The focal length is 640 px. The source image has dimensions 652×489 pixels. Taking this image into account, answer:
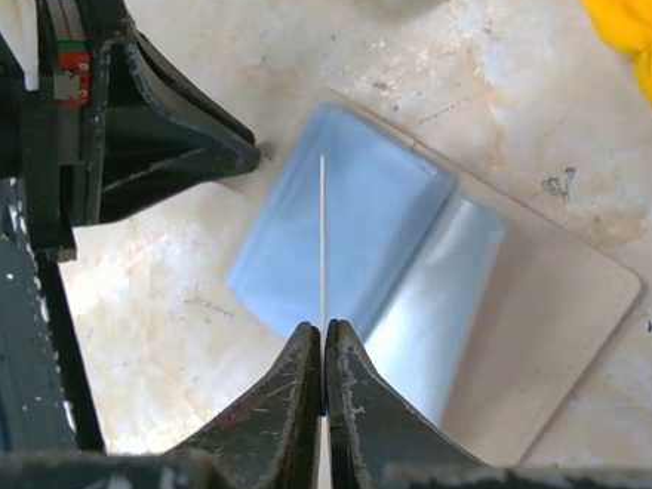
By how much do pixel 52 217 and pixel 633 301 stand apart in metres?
0.203

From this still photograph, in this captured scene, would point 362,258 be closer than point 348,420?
No

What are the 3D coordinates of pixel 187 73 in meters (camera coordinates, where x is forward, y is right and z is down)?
(0.333, -0.071, -0.088)

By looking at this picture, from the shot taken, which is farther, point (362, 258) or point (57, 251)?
point (362, 258)

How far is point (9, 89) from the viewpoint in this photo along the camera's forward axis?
0.641 feet

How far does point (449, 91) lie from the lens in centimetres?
25.7

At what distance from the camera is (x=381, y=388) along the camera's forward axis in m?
0.101

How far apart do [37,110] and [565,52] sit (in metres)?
0.181

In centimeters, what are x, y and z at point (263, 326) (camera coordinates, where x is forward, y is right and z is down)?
(29.7, -2.9, 3.8)

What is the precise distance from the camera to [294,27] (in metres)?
0.300

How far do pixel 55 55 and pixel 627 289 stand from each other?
0.639 feet

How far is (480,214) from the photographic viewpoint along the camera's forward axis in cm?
24.5

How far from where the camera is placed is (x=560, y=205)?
23.1cm

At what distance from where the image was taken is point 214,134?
0.263 m

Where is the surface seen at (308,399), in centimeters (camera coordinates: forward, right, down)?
(10.0, -0.3, 2.4)

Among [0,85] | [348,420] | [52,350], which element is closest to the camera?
[348,420]

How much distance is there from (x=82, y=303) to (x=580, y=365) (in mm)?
266

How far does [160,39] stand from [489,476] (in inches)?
13.76

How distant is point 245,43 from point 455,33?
0.109 meters

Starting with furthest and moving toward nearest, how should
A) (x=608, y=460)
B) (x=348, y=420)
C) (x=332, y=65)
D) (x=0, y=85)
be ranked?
(x=332, y=65)
(x=608, y=460)
(x=0, y=85)
(x=348, y=420)

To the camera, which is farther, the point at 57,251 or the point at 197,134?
the point at 197,134

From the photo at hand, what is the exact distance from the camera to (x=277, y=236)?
0.281 m

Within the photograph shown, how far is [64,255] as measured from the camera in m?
0.239
